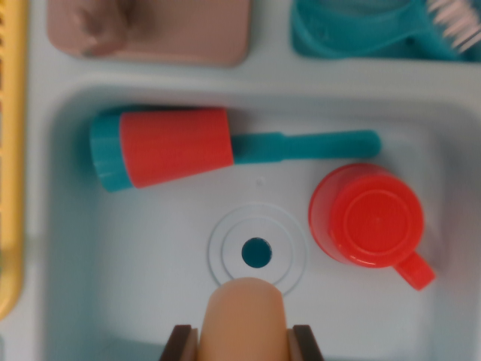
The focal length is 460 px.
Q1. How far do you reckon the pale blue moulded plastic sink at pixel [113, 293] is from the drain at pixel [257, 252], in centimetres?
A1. The drain at pixel [257, 252] lies at a distance from the pale blue moulded plastic sink at pixel [113, 293] of about 8.8 centimetres.

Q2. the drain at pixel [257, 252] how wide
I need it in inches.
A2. The estimated width of the drain at pixel [257, 252] is 0.7 inches.

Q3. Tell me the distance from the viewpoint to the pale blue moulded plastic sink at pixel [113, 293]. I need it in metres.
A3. The distance from the camera to the pale blue moulded plastic sink at pixel [113, 293] is 0.272 metres.

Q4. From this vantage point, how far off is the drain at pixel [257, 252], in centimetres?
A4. The camera is separated from the drain at pixel [257, 252] by 27.2 centimetres.

